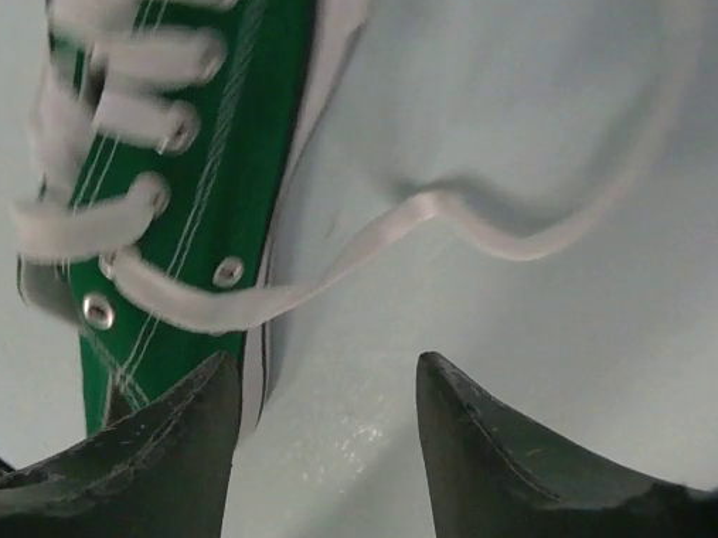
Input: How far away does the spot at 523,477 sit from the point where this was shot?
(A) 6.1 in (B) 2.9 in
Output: B
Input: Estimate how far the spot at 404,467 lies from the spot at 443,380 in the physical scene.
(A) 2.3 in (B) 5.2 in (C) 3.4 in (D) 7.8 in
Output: B
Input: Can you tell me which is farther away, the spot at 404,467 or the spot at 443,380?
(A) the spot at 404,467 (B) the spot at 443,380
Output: A
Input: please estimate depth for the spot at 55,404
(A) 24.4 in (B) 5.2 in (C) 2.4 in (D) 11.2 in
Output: D
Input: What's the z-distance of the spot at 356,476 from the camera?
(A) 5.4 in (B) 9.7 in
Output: B
